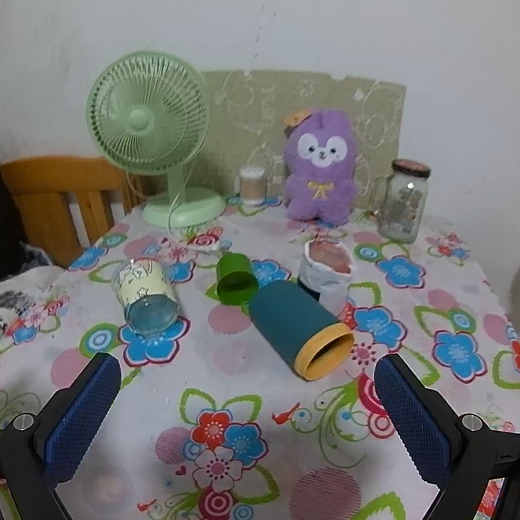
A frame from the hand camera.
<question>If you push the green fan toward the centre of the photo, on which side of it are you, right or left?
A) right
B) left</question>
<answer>B)</answer>
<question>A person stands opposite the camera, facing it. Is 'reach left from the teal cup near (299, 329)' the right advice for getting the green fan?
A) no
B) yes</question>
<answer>A)</answer>
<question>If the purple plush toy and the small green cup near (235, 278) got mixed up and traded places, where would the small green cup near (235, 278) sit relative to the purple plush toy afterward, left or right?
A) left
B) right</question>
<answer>B)</answer>
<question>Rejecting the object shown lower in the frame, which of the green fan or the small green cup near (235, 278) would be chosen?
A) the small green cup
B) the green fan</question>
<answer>B)</answer>
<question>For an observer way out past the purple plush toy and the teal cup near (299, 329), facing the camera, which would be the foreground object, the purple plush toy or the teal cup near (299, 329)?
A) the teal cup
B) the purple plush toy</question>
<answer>B)</answer>
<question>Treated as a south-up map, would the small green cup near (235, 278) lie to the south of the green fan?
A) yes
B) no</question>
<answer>B)</answer>
